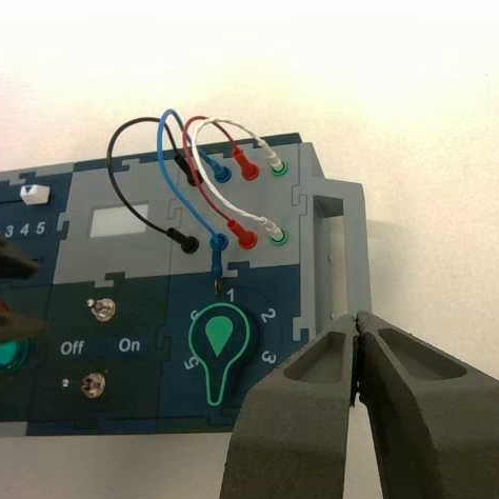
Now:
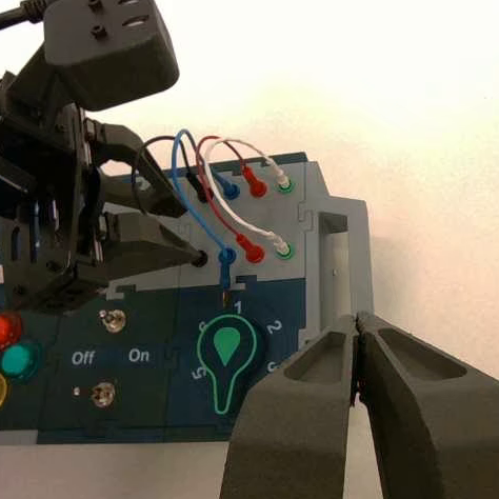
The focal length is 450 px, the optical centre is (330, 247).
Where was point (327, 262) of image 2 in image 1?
[323, 247]
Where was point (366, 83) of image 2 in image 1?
[363, 60]
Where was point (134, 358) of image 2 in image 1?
[124, 348]
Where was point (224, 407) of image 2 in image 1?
[217, 399]
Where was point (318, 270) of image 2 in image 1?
[313, 256]
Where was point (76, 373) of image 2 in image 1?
[65, 363]
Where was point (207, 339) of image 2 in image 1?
[199, 328]
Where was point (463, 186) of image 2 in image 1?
[463, 167]
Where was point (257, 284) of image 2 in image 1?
[250, 271]
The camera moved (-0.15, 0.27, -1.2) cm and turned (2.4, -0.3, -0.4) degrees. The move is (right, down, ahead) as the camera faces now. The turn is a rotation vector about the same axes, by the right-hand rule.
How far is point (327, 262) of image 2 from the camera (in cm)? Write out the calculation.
Match in image 1: (323, 247)
Lens distortion: small
With the camera's turn undone = (323, 247) rotated by (-2.4, 0.3, 0.4) degrees = (325, 266)
Disparity in y = 266 - 262 = 4 px, too small to triangulate
Estimated depth ≈ 35.2 cm
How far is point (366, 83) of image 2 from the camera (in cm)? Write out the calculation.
Match in image 1: (363, 60)
Lens distortion: small
With the camera's turn undone = (363, 60) rotated by (-2.4, 0.3, 0.4) degrees = (366, 82)
Disparity in y = 82 - 83 = -1 px, too small to triangulate
Estimated depth ≈ 49.6 cm
